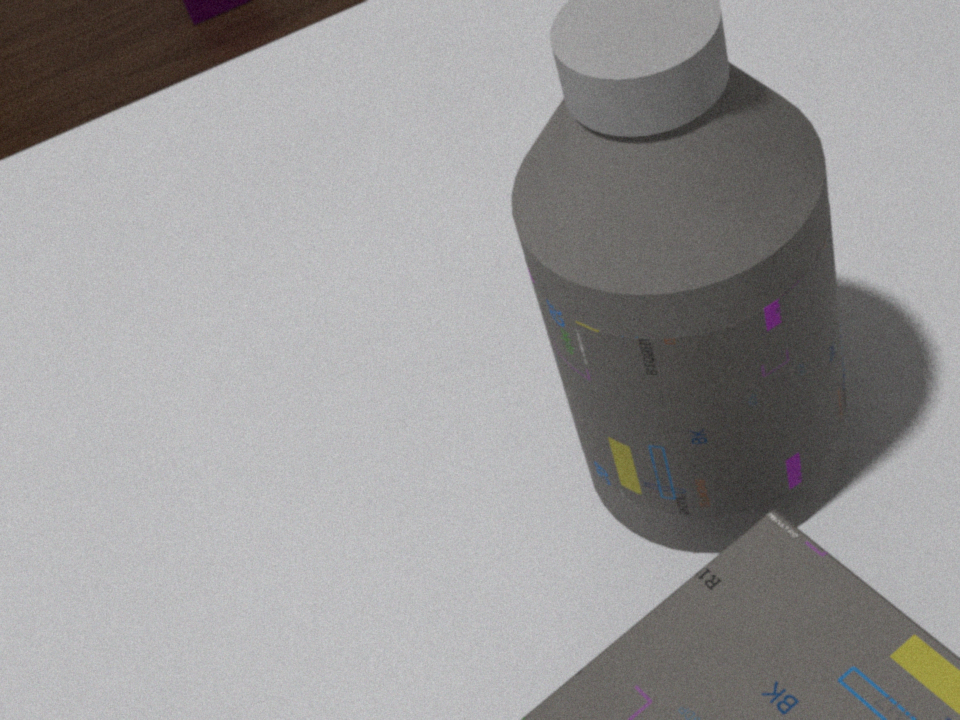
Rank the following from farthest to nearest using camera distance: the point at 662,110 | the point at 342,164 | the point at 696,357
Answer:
1. the point at 342,164
2. the point at 696,357
3. the point at 662,110

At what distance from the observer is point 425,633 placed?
347 millimetres

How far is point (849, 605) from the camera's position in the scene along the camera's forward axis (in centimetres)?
29.6

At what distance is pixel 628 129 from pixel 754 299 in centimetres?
4.0

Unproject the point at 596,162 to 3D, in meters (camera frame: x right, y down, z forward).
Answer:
(0.021, -0.035, 0.280)

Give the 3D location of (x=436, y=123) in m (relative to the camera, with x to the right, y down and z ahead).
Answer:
(-0.013, -0.070, 0.461)

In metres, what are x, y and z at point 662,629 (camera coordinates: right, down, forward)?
(0.035, 0.052, 0.302)

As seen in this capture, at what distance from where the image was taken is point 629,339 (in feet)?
0.961

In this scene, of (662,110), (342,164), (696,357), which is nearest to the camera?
(662,110)

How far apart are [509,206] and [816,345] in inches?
5.53

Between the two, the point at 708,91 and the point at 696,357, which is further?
the point at 696,357

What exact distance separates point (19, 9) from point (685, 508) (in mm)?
1832

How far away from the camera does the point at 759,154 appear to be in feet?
0.919

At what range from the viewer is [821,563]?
0.303 metres

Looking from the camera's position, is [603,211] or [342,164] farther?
[342,164]

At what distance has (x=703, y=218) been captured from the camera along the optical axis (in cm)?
27.7

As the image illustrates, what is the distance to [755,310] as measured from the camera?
0.288 meters

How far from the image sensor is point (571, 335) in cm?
30.4

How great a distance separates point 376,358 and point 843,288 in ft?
0.391

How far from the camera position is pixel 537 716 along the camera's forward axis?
0.296m

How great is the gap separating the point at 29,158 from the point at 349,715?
0.788ft

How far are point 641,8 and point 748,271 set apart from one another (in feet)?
0.165
